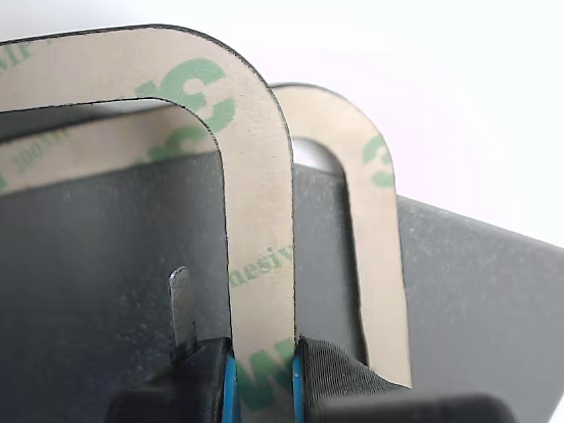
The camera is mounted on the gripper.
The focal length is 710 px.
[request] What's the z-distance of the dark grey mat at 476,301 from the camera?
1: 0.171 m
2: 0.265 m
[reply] 1
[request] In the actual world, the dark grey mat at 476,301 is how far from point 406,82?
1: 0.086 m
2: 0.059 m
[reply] 2
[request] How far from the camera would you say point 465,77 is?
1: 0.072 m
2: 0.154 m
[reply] 2
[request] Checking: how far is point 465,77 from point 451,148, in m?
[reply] 0.017 m
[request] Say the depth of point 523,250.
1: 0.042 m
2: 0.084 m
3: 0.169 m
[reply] 3
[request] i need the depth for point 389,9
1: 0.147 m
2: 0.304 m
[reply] 1
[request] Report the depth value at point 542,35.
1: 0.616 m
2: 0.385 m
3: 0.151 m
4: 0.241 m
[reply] 3
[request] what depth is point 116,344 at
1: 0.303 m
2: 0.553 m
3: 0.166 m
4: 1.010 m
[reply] 3
